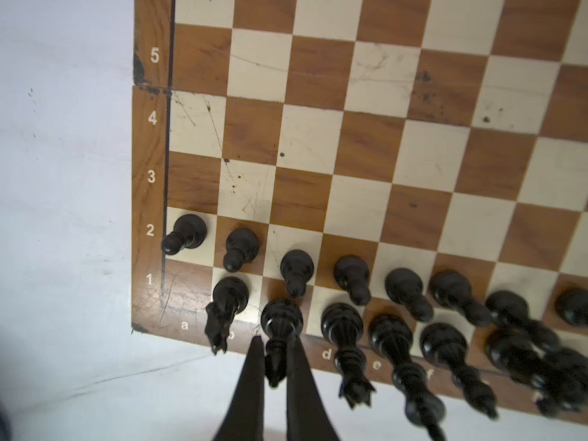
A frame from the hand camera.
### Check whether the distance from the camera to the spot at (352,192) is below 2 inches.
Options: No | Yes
No

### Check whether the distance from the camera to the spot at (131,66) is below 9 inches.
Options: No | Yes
Yes

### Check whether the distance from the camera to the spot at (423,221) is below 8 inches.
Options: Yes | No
Yes

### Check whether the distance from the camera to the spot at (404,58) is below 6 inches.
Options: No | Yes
Yes

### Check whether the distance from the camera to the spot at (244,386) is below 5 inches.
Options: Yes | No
Yes

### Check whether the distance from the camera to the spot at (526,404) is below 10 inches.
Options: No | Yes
Yes

